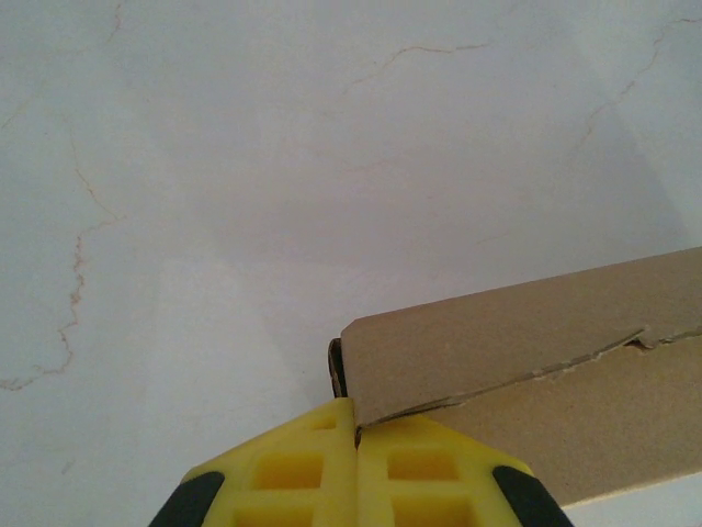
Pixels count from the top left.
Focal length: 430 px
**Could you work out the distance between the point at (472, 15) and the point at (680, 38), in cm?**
18.1 centimeters.

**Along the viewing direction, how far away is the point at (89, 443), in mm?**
243 millimeters.

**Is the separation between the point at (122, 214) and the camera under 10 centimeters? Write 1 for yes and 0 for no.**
0

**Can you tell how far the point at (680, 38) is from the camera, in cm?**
36.4 centimeters.

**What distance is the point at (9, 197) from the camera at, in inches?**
11.1 inches.

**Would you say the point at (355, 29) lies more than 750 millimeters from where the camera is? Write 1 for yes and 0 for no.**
0

